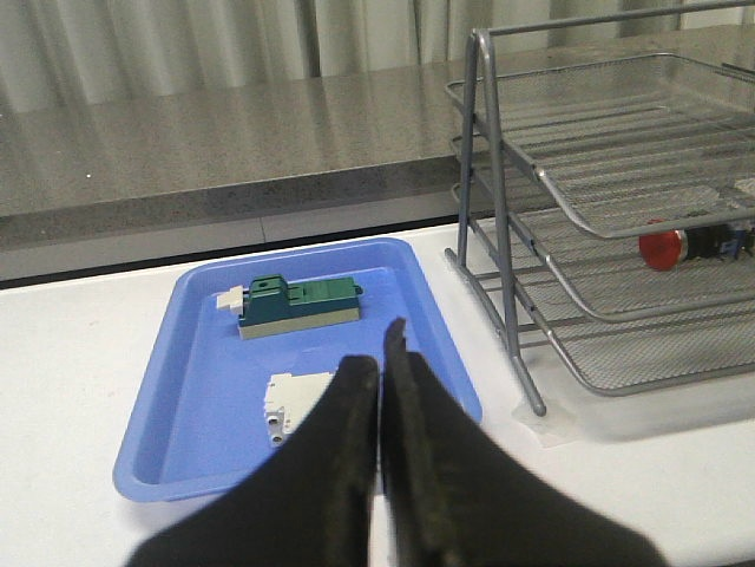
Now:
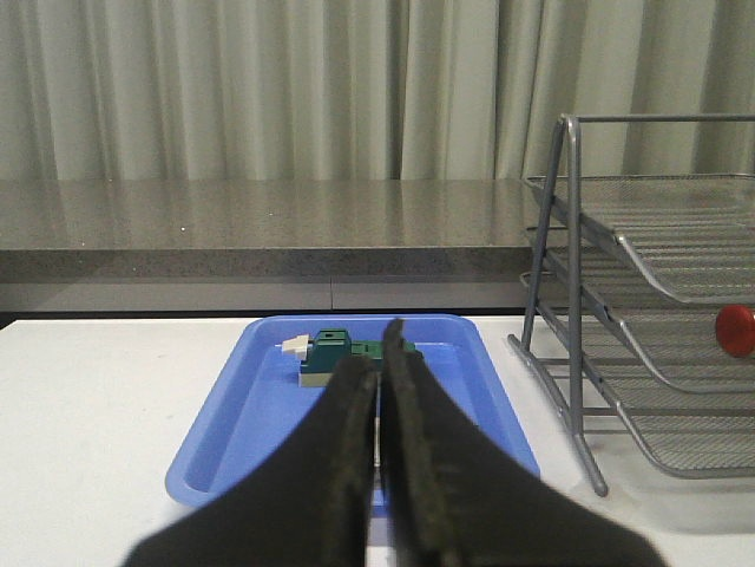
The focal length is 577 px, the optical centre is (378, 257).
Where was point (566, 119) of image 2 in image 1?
[478, 35]
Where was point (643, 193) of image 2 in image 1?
[567, 87]
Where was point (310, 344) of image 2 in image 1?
[245, 295]
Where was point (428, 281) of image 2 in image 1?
[360, 202]
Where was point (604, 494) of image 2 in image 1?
[543, 413]
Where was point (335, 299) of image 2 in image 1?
[265, 233]
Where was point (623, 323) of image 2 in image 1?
[549, 258]
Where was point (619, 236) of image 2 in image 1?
[540, 172]
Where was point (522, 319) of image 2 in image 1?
[456, 229]
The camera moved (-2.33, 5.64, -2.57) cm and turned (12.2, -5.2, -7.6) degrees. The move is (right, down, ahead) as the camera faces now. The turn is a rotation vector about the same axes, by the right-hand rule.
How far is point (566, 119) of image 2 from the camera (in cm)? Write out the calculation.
In image 1: (478, 35)
Lens distortion: small
Corrected for the turn = (478, 35) rotated by (-12.2, 5.2, 7.6) degrees = (546, 182)
Disparity in y = 182 - 119 = 63 px
Pixels from centre = 182 - 257 = -75 px
Depth = (focal length * move down - pixels from centre * move ahead) / disparity = (577 * 5.64 - (-75) * (-2.57)) / 63 = (3254.28 - 192.75) / 63 = 3061.53 / 63 = 48.6 cm
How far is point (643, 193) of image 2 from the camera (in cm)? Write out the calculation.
In image 1: (567, 87)
Lens distortion: small
Corrected for the turn = (567, 87) rotated by (-12.2, 5.2, 7.6) degrees = (632, 240)
Disparity in y = 240 - 193 = 47 px
Pixels from centre = 240 - 257 = -17 px
Depth = (focal length * move down - pixels from centre * move ahead) / disparity = (577 * 5.64 - (-17) * (-2.57)) / 47 = (3254.28 - 43.69) / 47 = 3210.59 / 47 = 68.3 cm
